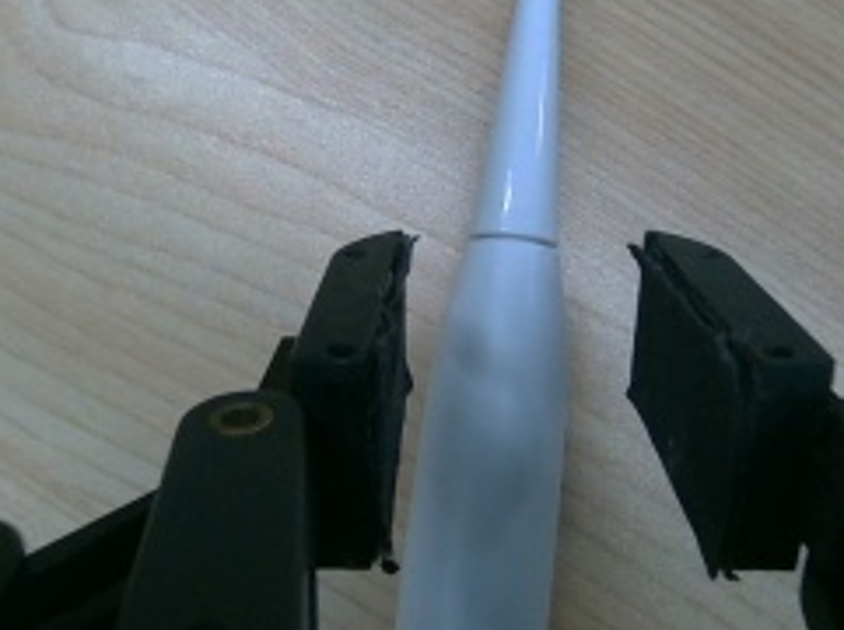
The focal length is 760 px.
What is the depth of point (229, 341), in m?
0.144
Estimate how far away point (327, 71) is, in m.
0.152
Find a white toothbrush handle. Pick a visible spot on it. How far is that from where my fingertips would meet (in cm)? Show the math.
Where the fingertips would meet: pixel (517, 288), depth ~ 11.2 cm
White toothbrush handle: pixel (481, 533), depth ~ 9.7 cm
Ahead = object depth - fingertip depth = 9.7 - 11.2 = -1.5 cm
Right of the fingertips ~ -0.6 cm
Down from the fingertips ~ 3.0 cm
Distance = sqrt(ahead**2 + right**2 + down**2) = sqrt((-1.5)**2 + (-0.6)**2 + 3.0**2) = 3.4 cm
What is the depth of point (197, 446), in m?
0.065
